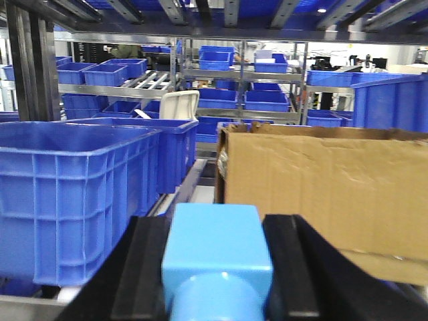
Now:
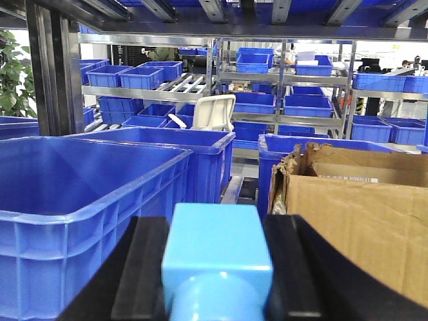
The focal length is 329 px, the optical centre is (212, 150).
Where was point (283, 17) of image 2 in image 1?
[234, 21]
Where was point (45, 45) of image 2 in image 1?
[24, 43]
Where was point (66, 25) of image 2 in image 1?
[44, 25]
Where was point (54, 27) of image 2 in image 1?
[32, 26]
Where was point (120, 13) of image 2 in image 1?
[92, 14]
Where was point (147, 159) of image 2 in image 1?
[122, 139]
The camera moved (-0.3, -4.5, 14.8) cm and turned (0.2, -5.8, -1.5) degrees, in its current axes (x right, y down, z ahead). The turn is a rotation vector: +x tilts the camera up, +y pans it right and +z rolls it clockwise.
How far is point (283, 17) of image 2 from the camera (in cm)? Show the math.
Same point in image 1: (234, 21)
Lens distortion: small
Without the rotation = (234, 21) rotated by (-0.2, 5.8, 1.5) degrees = (271, 22)
Disparity in x = 271 − 283 = -12 px
Pixels from centre = 271 − 212 = 59 px
Depth = (focal length × move right − pixels from centre × move ahead) ÷ disparity = (329 × (-0.3) − 59 × 14.8) ÷ (-12) = (-98.7 − 873.2) ÷ (-12) = -971.9 ÷ (-12) = 81.0 cm
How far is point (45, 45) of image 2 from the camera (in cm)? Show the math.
Same point in image 1: (24, 43)
Lens distortion: small
Without the rotation = (24, 43) rotated by (-0.2, 5.8, 1.5) degrees = (69, 45)
Disparity in x = 69 − 45 = 24 px
Pixels from centre = 69 − 212 = -143 px
Depth = (focal length × move right − pixels from centre × move ahead) ÷ disparity = (329 × (-0.3) − (-143) × 14.8) ÷ 24 = (-98.7 − (-2116.4)) ÷ 24 = 2017.7 ÷ 24 = 84.1 cm
